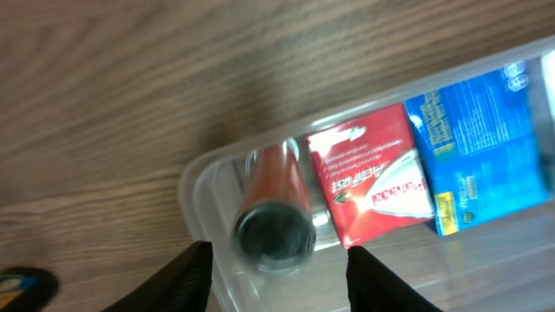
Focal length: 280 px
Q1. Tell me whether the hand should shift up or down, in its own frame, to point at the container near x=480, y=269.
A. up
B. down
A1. B. down

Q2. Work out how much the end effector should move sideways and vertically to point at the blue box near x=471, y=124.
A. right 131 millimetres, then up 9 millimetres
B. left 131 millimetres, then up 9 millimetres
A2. A. right 131 millimetres, then up 9 millimetres

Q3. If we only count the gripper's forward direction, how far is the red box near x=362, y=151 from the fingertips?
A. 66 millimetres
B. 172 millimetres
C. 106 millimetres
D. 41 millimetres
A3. C. 106 millimetres

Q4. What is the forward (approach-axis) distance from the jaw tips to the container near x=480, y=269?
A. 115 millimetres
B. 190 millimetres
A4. A. 115 millimetres

